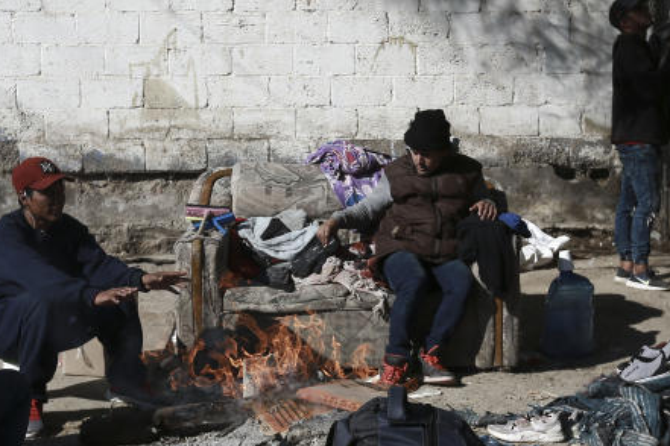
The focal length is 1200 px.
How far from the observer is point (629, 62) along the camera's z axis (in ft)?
28.7

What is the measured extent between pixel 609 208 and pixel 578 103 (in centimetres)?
94

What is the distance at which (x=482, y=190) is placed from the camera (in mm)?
7300

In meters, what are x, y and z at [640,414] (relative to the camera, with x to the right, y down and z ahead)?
(1.43, 0.90, 5.60)

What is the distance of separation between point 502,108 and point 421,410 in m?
7.18

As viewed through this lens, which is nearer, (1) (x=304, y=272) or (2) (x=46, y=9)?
(1) (x=304, y=272)

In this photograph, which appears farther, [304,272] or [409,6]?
[409,6]

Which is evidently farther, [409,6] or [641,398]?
[409,6]

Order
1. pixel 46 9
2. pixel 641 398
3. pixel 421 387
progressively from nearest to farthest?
pixel 641 398, pixel 421 387, pixel 46 9

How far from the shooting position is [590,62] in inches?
406

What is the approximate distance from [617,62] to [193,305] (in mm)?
3885

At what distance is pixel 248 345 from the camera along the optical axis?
679 cm

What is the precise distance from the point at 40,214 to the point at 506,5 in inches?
214

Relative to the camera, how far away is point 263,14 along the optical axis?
1004 cm

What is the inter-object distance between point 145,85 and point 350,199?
9.27ft

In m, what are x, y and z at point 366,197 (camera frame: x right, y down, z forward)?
(0.20, -0.15, 7.44)

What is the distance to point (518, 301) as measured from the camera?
23.0 ft

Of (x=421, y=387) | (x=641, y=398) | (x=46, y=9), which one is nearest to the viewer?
(x=641, y=398)

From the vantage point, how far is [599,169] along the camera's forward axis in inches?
410

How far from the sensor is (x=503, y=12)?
1023 centimetres

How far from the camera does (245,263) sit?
23.6 feet

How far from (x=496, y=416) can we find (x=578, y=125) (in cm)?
493

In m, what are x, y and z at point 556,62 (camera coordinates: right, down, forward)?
(1.88, -1.36, 10.30)
